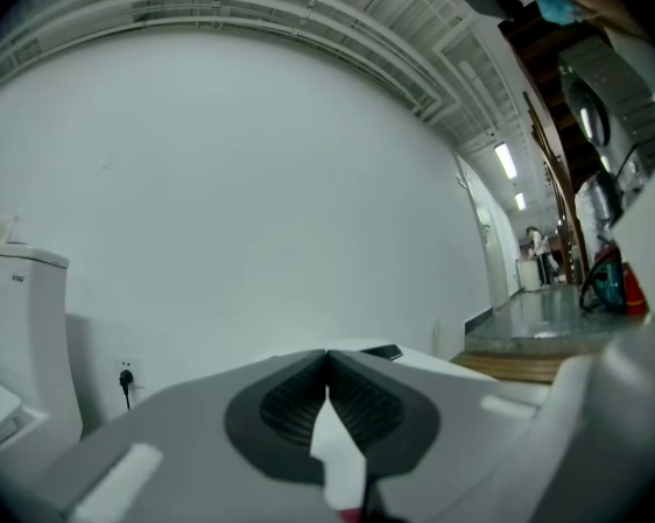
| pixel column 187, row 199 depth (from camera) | 16.5 inches |
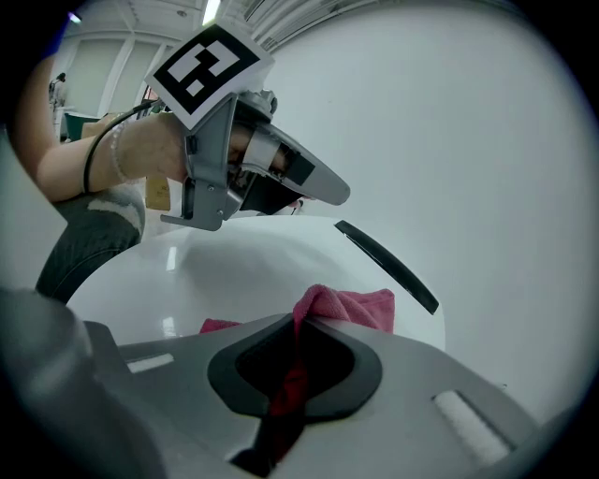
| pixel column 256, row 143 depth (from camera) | 3.3 inches |
